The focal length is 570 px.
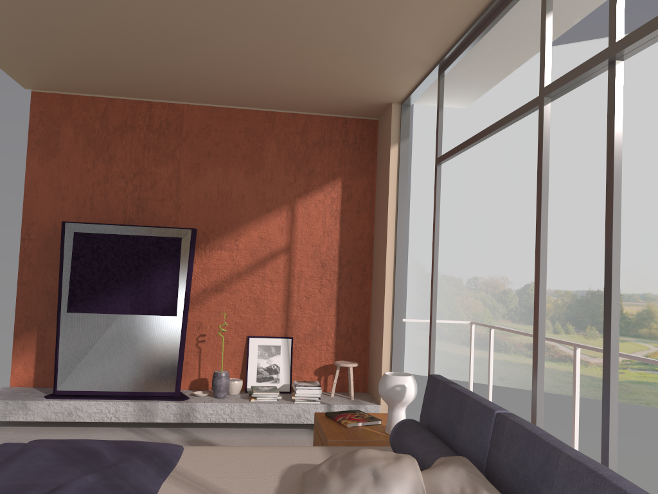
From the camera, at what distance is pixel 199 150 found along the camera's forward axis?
580 cm

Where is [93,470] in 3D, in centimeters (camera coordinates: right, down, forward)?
(-98, 93, 238)

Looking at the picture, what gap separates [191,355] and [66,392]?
1.17 m

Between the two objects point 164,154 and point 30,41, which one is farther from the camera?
point 164,154

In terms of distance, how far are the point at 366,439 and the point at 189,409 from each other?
8.10ft

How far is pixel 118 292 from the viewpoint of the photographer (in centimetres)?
521

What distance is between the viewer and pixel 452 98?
5.32 m

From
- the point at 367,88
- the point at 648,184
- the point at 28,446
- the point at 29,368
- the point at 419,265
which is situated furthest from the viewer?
the point at 419,265

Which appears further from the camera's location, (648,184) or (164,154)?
(648,184)

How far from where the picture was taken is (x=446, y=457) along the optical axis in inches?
88.5

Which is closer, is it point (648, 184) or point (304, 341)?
point (304, 341)

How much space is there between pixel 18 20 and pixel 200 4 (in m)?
1.41

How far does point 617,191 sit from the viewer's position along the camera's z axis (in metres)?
2.28

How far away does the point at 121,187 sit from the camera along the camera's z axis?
5.67 m

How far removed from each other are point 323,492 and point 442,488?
0.43 m

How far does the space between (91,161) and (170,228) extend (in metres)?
1.14

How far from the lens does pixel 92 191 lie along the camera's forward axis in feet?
18.5

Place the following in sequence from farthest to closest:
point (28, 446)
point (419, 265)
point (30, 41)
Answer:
point (419, 265) → point (30, 41) → point (28, 446)

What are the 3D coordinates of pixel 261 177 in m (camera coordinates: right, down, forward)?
(-0.70, -0.71, 5.87)

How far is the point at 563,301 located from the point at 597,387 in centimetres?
311

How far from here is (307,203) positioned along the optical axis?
5.92m

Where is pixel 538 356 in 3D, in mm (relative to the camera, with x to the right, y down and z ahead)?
(1003, 524, 2725)

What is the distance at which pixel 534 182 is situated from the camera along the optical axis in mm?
21195
